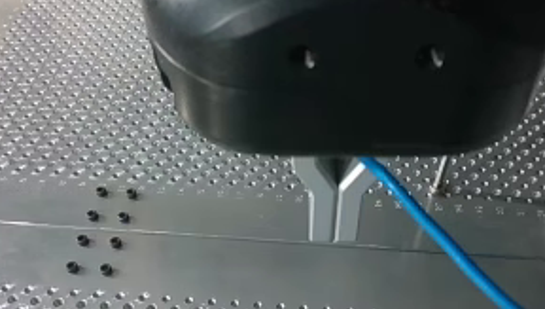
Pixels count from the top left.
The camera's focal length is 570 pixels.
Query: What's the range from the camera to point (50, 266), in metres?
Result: roughly 0.519 metres
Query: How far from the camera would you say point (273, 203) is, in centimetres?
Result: roughly 57.0 centimetres
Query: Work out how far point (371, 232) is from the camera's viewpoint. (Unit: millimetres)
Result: roughly 544 millimetres
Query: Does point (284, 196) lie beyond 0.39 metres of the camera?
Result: yes
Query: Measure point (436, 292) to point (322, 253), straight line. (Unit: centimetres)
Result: roughly 10.7 centimetres
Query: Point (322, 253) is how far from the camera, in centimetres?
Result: roughly 52.8 centimetres
